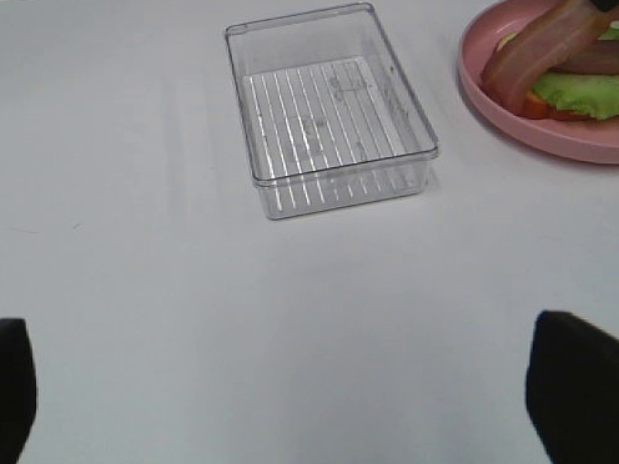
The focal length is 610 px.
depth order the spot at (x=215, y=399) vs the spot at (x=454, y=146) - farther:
The spot at (x=454, y=146)
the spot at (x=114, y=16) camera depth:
62.8 centimeters
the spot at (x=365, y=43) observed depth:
55.1 centimeters
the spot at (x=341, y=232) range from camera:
45.0 centimeters
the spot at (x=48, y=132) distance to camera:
52.6 centimeters
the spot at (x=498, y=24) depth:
56.5 centimeters
